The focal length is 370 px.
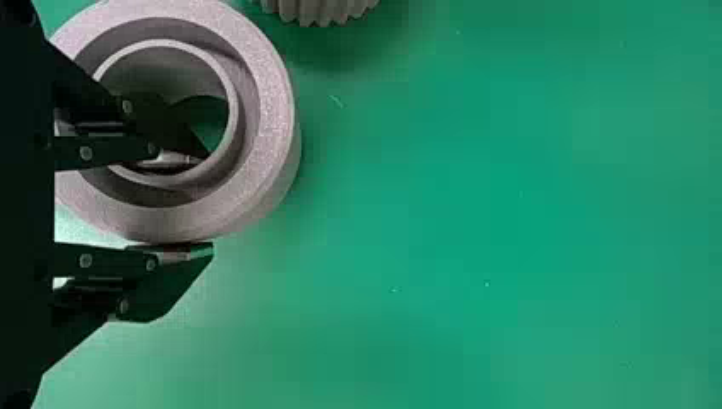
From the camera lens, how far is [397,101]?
0.721ft

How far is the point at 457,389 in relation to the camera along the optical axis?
0.262m

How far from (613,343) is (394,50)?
27.1cm

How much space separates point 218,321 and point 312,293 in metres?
0.059

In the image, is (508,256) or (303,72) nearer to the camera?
(303,72)

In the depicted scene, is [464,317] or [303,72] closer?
[303,72]

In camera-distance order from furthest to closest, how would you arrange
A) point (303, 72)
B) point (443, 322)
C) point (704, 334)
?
point (704, 334)
point (443, 322)
point (303, 72)

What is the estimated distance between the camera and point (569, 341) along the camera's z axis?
272mm

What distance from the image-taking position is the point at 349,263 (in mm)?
231

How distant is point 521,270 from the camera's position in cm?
25.4

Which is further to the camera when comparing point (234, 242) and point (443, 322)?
point (443, 322)

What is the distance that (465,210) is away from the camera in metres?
0.239

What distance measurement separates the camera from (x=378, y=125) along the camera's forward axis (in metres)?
0.220

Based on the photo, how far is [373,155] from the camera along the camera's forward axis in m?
0.223

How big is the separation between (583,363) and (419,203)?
186 millimetres

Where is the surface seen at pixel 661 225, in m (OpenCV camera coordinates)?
(0.221, 0.013, 0.269)

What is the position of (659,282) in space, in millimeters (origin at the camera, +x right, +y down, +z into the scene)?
(227, 57, 278)

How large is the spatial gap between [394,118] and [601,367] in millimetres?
251

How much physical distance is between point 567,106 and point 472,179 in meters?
0.080

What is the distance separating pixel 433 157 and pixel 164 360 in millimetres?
206

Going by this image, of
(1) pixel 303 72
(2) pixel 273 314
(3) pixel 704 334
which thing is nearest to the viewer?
(1) pixel 303 72

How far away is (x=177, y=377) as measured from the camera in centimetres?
22.4

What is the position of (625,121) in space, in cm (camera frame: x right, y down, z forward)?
(18.0, -5.9, 24.9)
